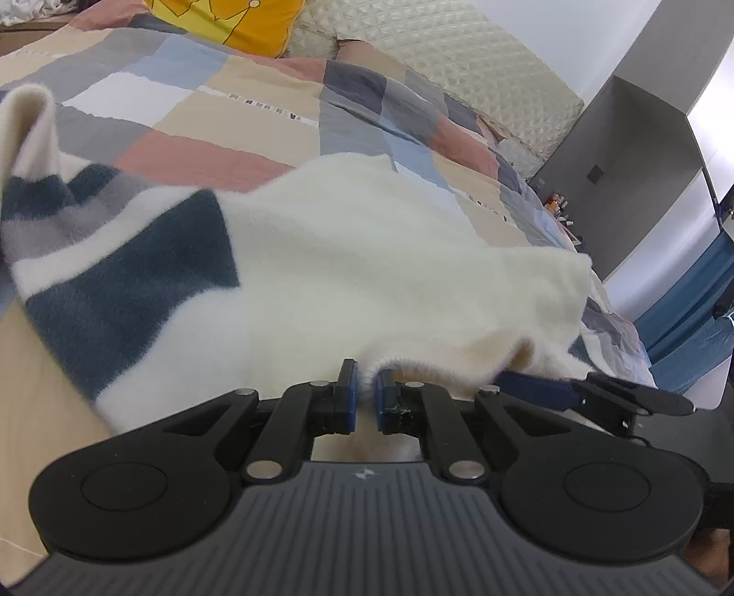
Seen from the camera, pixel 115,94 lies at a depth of 33 centimeters.
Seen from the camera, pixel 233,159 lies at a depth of 35 centimeters.
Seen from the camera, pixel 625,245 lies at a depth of 124 centimeters.
